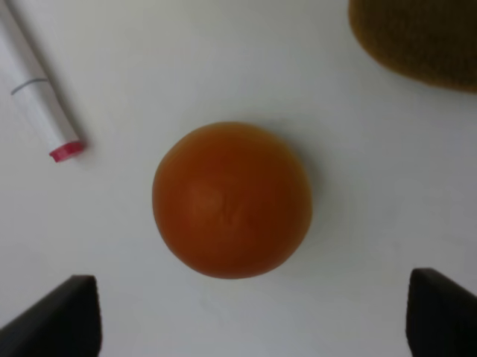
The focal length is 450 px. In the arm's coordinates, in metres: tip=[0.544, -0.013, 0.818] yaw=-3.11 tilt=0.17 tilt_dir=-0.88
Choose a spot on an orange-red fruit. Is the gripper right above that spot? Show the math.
Orange-red fruit: pixel (232, 199)
Spot straight below the gripper: (263, 233)
Offset right in the picture ≈ -0.011 m
Offset up in the picture ≈ 0.013 m
Picture right, in the arm's axes = (cos(yaw), sin(yaw)) = (cos(-3.11), sin(-3.11)) = (-1.000, -0.032)
Picture up, in the arm's axes = (-sin(yaw), cos(yaw)) = (0.032, -1.000)
Move = offset right × picture right + offset up × picture up = -0.011 × (-1.000, -0.032) + 0.013 × (0.032, -1.000) = (0.011, -0.013) m
Target = tip + move = (0.544, -0.013) + (0.011, -0.013) = (0.555, -0.026) m
Distance to move = √(0.011² + (-0.013)²) = 0.017 m
Lined up (within 0.02 m)? 0.017 < 0.02, so yes
